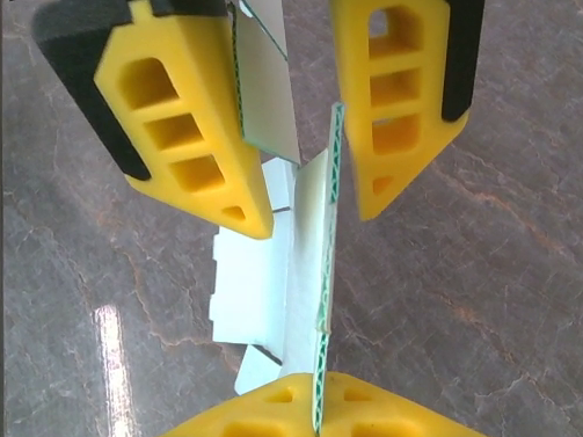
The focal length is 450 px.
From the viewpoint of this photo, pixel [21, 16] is 57.6 centimetres away.
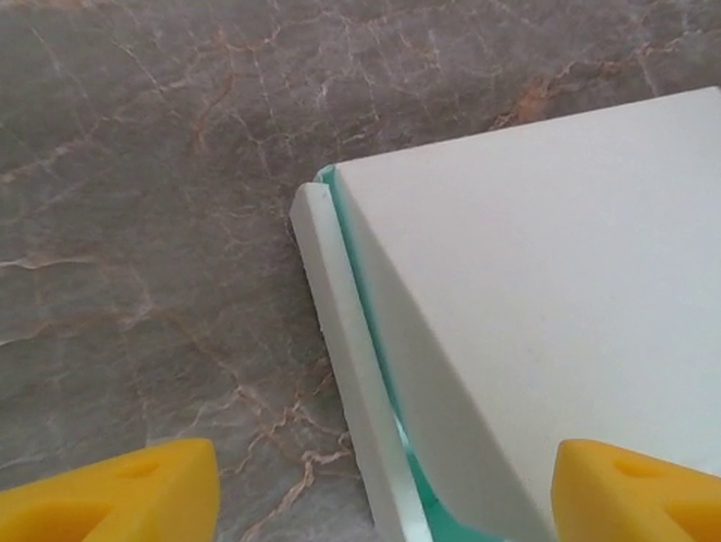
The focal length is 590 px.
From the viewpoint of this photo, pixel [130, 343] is 17.1 centimetres away.
